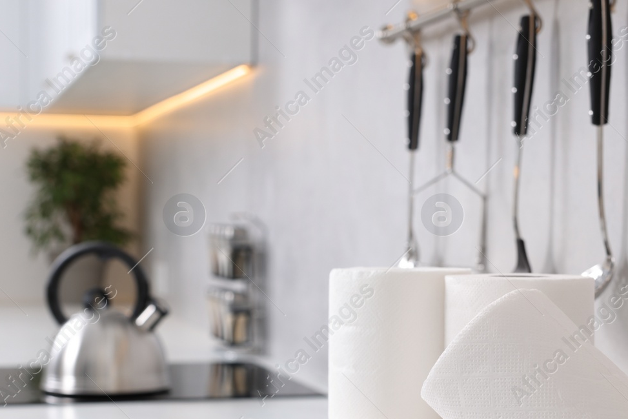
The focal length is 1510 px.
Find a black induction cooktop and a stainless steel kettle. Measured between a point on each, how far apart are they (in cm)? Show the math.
Black induction cooktop: pixel (179, 383), depth ≈ 213.1 cm
Stainless steel kettle: pixel (105, 337), depth ≈ 202.5 cm
Offset in the image plane ≈ 11.1 cm
Depth offset = 213.1 − 202.5 = 10.6 cm
Straight-line distance = √(offset in the image plane² + depth offset²) = √(11.1² + 10.6²) = 15.3 cm
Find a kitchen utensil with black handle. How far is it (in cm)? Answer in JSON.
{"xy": [521, 115], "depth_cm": 152.0}
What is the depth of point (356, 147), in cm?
200.8
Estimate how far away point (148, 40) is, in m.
2.321
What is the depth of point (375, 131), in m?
1.945
